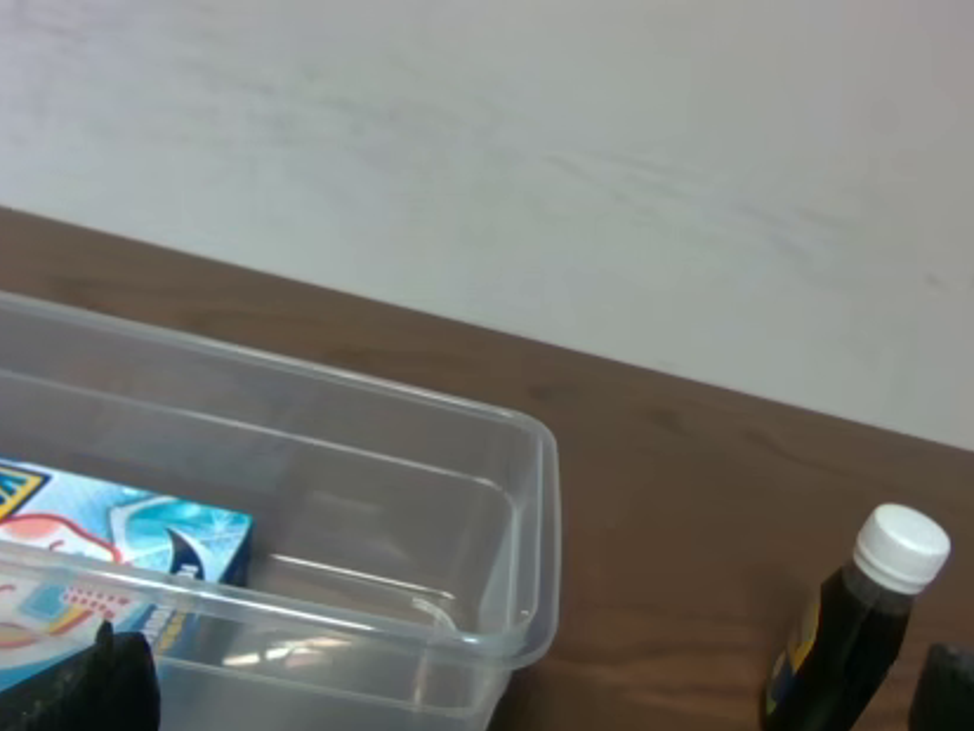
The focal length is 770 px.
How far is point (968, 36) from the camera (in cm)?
50.0
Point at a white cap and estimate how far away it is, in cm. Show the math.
Pixel: (904, 541)
Endpoints: (883, 585), (919, 514)
Size in the image = √((919 - 883)² + (585 - 514)²) = 80 px
Actual size ≈ 3.1 cm
Distance = focal length × actual size / size in the image = 770 × 3.1 / 80 = 29.8 cm
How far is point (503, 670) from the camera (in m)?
0.20
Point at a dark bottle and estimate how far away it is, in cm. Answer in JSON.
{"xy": [831, 668], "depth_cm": 29.8}
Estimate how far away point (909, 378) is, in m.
0.62
